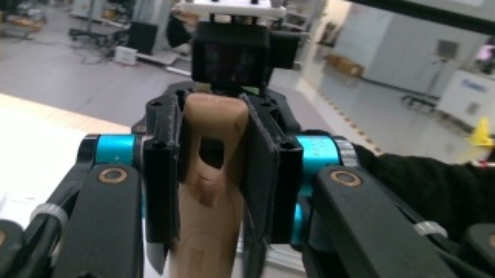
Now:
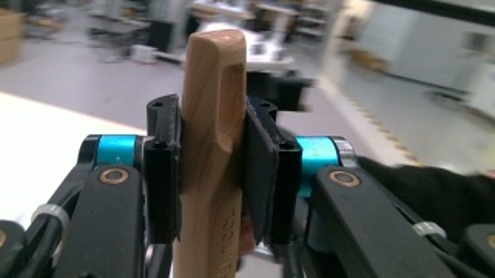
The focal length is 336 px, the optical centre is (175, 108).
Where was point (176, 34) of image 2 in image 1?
[159, 37]
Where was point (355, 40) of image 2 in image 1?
[333, 47]
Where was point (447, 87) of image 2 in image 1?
[421, 93]
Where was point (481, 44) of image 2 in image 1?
[455, 51]
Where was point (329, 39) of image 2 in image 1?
[309, 45]
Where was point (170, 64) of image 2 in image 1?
[153, 66]
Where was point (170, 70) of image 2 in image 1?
[153, 72]
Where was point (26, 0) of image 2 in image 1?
out of view
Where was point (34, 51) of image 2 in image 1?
[12, 51]
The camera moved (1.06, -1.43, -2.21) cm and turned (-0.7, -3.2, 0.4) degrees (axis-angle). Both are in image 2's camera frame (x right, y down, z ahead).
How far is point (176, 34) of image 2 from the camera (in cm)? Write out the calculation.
Same point in image 1: (159, 37)
Lens distortion: small
With the camera's turn undone = (159, 37) rotated by (0.7, 3.2, -0.4) degrees = (177, 33)
Shift in x = 177 - 176 = 1 px, too small to triangulate
Estimated depth ≈ 359.1 cm
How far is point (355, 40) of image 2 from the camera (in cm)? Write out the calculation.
Same point in image 1: (333, 47)
Lens distortion: small
With the camera's turn undone = (333, 47) rotated by (0.7, 3.2, -0.4) degrees = (357, 40)
Shift in x = 357 - 355 = 2 px, too small to triangulate
Estimated depth ≈ 470.3 cm
